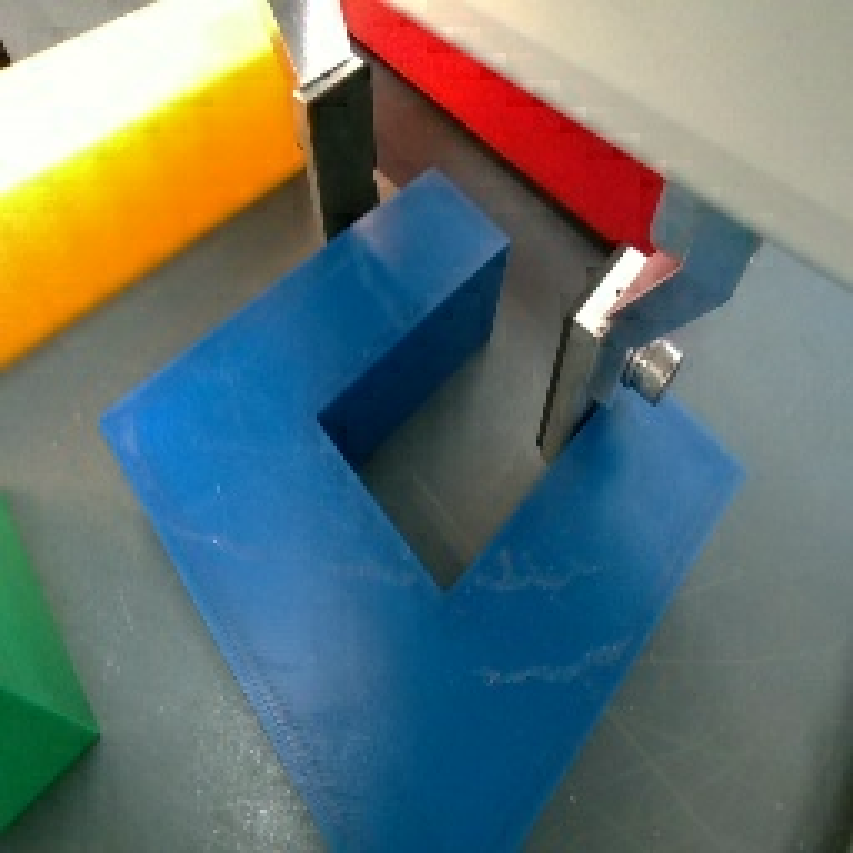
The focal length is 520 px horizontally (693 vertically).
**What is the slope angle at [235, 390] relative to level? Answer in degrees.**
1

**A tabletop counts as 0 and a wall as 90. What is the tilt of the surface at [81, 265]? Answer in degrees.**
90

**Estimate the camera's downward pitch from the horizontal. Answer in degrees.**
57

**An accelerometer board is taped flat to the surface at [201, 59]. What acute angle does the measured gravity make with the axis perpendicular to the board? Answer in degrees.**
1

